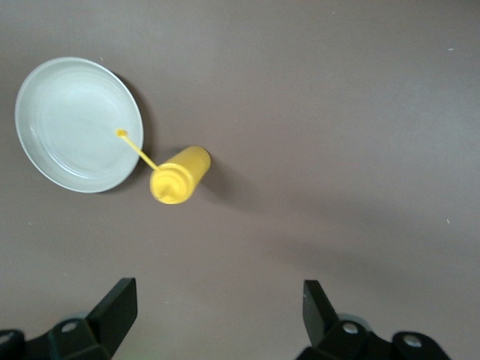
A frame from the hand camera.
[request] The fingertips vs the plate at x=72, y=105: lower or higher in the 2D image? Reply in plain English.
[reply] The fingertips are lower in the 2D image.
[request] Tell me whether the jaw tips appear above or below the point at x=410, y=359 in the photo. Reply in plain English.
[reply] The jaw tips appear above the point at x=410, y=359 in the photo.
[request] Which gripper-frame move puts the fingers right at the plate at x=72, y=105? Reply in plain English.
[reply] Using the gripper's own axes, the move from the fingertips to the plate at x=72, y=105 is 248 mm left, 143 mm up and 301 mm forward.
